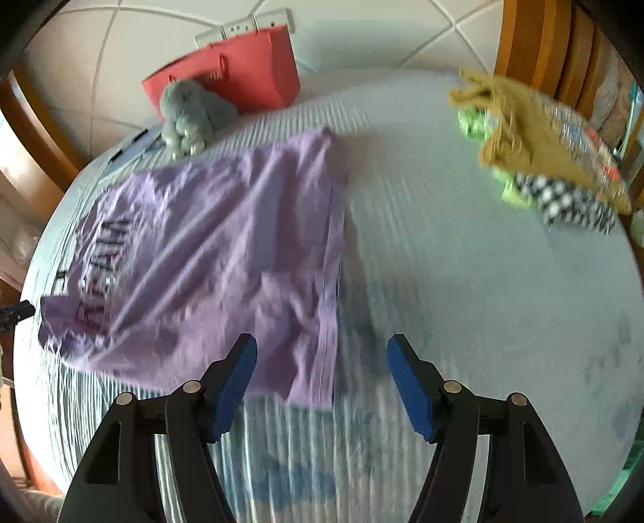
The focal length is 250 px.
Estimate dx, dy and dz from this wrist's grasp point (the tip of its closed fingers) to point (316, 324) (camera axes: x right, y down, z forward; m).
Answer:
(-0.005, 0.002, 0.056)

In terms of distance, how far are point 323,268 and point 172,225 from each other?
0.641ft

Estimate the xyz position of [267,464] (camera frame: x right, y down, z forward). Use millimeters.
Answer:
(-41, 143, 142)

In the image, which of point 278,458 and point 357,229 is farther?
point 357,229

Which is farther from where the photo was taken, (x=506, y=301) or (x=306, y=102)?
(x=306, y=102)

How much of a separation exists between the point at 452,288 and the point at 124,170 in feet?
1.98

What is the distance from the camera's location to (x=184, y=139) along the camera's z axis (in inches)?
12.12

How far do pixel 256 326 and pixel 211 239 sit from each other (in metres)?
0.11

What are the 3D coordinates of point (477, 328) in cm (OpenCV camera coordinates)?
(12.3, 4.4, 16.4)

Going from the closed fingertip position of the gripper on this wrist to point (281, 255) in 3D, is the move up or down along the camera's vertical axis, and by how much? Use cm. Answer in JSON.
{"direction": "up", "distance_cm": 5.2}

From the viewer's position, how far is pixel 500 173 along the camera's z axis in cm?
21.3

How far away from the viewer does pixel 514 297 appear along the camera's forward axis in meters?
0.17

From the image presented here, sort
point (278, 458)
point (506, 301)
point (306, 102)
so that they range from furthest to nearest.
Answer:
1. point (306, 102)
2. point (506, 301)
3. point (278, 458)

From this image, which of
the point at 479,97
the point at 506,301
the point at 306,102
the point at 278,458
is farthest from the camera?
the point at 306,102

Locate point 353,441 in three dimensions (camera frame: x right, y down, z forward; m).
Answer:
(0.022, 0.118, 0.144)

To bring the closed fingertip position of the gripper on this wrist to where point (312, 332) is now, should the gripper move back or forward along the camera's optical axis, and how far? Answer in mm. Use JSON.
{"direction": "forward", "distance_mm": 53}

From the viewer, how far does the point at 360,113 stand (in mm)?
307

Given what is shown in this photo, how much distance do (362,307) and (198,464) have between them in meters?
0.16

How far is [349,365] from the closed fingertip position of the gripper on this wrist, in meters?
0.05

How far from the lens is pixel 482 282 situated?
180 millimetres

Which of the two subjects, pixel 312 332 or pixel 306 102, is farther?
pixel 306 102

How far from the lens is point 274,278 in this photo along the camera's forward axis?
20.6 centimetres

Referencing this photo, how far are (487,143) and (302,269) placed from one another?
222 mm

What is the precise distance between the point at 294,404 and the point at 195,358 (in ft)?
0.31

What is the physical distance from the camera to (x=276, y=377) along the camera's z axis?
171 mm

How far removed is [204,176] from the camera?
28.8 centimetres

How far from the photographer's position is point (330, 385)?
16.3cm
